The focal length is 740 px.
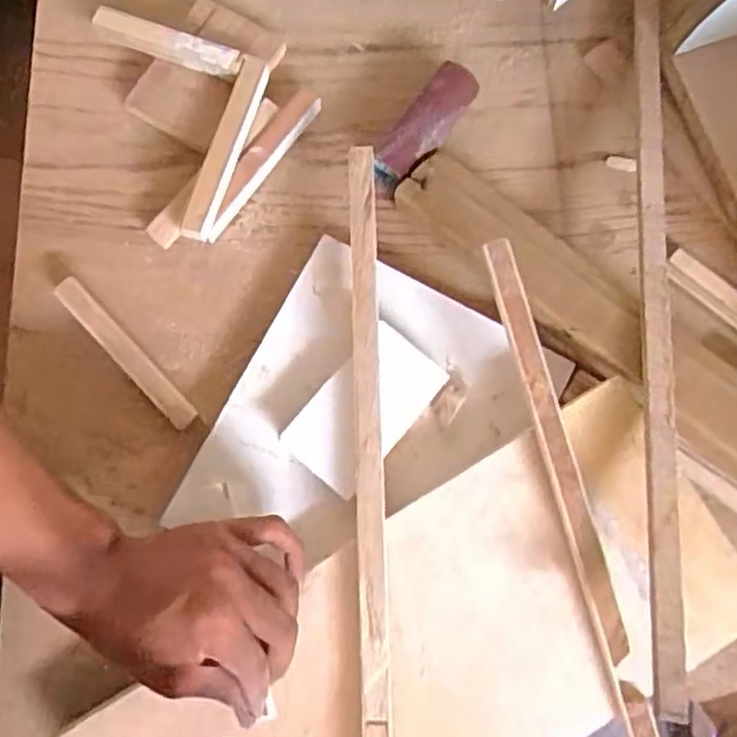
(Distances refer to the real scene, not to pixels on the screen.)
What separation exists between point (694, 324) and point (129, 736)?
494mm

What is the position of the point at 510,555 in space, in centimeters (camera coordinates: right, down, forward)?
(9.2, 12.1, 50.3)

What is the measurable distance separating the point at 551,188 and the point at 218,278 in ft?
0.93

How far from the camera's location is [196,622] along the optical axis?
1.324 ft

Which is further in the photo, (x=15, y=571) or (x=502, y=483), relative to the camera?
(x=502, y=483)

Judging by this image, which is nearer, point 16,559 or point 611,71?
point 16,559

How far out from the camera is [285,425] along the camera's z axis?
1.716ft

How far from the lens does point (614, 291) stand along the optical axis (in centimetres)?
54.8

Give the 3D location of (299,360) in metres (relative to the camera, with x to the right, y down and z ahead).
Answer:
(-0.050, -0.007, 0.531)

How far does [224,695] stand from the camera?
44.8 cm

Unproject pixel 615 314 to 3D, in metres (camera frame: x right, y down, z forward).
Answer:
(0.176, -0.040, 0.534)

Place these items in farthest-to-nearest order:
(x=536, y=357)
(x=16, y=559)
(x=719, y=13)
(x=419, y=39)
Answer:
(x=419, y=39) → (x=719, y=13) → (x=536, y=357) → (x=16, y=559)

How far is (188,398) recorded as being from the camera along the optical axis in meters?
0.54

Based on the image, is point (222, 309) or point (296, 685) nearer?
point (296, 685)

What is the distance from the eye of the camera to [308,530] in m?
0.51

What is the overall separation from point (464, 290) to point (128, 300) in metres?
0.26

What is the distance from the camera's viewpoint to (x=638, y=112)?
1.977ft

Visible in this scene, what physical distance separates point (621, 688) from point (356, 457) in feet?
0.72

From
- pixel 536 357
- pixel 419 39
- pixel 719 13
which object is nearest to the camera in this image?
pixel 536 357

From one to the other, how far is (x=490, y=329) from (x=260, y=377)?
17.3 centimetres

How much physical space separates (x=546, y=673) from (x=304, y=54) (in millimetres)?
494

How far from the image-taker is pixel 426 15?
2.011 ft

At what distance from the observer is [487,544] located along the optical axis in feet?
1.65
